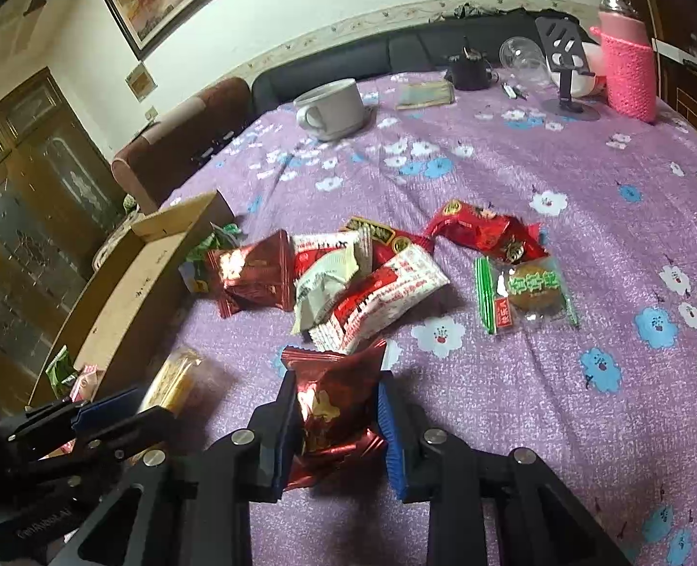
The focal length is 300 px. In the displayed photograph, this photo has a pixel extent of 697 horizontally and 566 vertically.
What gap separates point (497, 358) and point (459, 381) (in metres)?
0.020

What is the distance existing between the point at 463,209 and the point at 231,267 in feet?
0.478

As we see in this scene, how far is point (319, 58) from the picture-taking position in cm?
120.5

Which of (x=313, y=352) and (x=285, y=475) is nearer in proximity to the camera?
(x=285, y=475)

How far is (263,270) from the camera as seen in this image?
18.1cm

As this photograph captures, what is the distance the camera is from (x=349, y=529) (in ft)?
0.292

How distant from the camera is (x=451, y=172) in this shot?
21.4 centimetres

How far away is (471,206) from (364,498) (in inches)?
6.36

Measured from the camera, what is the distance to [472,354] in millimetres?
124

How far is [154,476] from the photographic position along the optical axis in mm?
52

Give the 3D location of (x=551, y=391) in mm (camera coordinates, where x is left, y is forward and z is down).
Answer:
(-86, 98, 44)

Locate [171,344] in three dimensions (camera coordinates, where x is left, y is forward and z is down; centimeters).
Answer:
(13.8, 20.0, 4.6)

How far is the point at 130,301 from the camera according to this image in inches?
10.52

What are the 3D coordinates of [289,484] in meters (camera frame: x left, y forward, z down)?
(0.022, 0.093, 0.076)

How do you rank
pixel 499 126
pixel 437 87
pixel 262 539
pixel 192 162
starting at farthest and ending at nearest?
pixel 192 162
pixel 437 87
pixel 499 126
pixel 262 539

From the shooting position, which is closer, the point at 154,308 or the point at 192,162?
the point at 154,308

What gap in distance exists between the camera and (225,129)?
56.36 inches

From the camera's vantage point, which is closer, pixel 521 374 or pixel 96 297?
pixel 521 374

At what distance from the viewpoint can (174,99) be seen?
1703 millimetres

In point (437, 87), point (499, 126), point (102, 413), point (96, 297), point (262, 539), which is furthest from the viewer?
point (437, 87)

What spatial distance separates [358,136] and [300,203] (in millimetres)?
134

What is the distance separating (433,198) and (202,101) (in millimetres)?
1645

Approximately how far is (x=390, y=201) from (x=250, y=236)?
12.7cm
